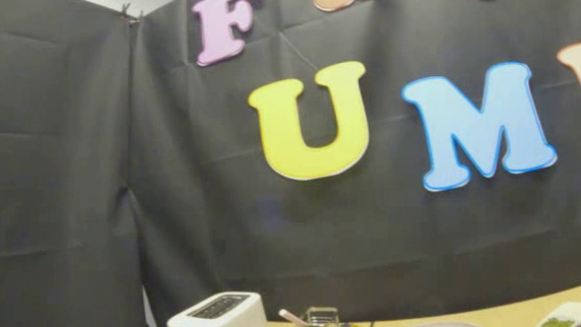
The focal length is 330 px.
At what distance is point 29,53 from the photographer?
85.3 centimetres

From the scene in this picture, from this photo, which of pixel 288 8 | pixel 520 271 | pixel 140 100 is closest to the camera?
pixel 520 271

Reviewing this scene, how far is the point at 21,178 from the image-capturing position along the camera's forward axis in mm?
765

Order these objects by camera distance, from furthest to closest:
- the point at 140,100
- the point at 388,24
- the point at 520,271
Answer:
the point at 140,100 → the point at 388,24 → the point at 520,271

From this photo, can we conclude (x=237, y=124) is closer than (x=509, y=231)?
No

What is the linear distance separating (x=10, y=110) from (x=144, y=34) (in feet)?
2.54

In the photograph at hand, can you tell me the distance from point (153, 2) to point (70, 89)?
4.760ft

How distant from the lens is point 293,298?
2.814 feet

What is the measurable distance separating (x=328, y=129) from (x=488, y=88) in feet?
1.53

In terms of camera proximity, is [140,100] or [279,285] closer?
[279,285]

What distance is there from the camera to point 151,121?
114.7 cm

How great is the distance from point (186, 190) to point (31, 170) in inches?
21.34

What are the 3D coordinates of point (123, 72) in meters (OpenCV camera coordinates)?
(-0.732, -0.463, 1.252)

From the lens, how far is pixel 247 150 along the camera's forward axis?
969mm

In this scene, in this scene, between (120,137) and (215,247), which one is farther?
(120,137)

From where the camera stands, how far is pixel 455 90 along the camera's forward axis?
30.19 inches

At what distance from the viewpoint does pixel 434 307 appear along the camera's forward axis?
720 millimetres

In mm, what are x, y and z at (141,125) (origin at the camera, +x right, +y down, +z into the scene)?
(-579, -173, 1170)

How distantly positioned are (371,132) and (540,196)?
19.97 inches

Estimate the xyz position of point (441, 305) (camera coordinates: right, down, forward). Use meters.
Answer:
(0.402, 0.417, 0.714)

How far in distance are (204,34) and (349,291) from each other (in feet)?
3.75

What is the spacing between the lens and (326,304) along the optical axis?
0.82 meters

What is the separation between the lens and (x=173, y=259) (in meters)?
1.01
